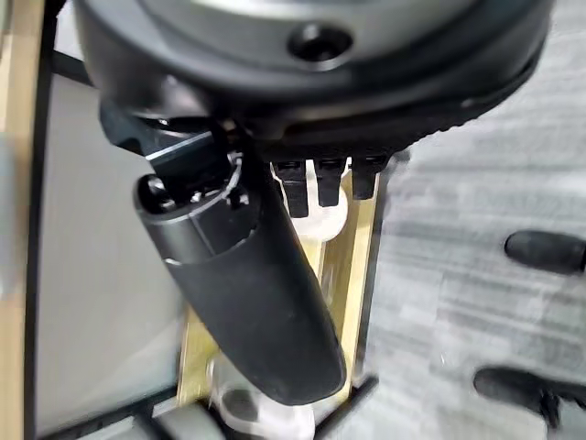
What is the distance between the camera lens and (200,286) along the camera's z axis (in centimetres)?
6.4

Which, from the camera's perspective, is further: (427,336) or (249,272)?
(427,336)

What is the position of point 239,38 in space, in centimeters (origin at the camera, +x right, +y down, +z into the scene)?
(-0.8, -2.9, 4.2)

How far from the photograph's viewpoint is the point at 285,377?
8.4cm

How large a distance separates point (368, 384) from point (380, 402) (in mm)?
90

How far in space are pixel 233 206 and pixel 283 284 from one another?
0.97 inches

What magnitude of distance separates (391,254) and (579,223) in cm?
32.4

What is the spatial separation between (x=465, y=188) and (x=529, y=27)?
61.7 centimetres

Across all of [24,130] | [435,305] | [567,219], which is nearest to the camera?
[24,130]

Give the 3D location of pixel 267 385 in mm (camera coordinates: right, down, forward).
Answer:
(-7, 48, 85)

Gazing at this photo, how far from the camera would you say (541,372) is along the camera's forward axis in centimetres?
49.2

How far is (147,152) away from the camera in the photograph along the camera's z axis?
0.187ft

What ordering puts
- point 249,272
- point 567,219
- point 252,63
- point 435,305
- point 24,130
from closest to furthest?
point 252,63 → point 249,272 → point 24,130 → point 567,219 → point 435,305

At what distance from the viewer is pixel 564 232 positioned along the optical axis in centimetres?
47.8

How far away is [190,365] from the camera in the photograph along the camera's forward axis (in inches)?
21.29

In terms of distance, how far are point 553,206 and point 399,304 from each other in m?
0.340

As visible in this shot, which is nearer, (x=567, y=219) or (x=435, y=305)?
(x=567, y=219)

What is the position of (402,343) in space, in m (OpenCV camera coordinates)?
(0.253, 0.261, 0.633)

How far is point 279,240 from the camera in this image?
0.068m

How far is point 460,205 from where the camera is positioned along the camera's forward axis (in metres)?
0.575

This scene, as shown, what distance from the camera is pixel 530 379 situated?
19.38 inches

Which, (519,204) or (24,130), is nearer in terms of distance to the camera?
(24,130)

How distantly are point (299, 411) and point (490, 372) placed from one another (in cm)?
39.3
